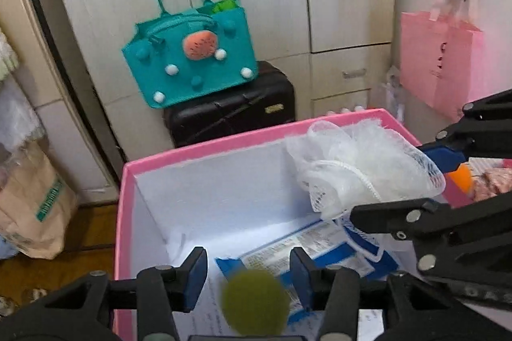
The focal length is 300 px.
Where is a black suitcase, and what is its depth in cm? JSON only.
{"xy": [229, 112], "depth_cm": 75.1}
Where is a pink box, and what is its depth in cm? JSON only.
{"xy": [201, 154], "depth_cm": 21.3}
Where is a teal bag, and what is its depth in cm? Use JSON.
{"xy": [193, 55], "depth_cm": 62.6}
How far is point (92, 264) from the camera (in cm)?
105.8
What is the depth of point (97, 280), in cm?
9.0
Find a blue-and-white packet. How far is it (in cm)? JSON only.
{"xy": [326, 253], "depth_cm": 23.9}
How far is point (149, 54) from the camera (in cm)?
62.5
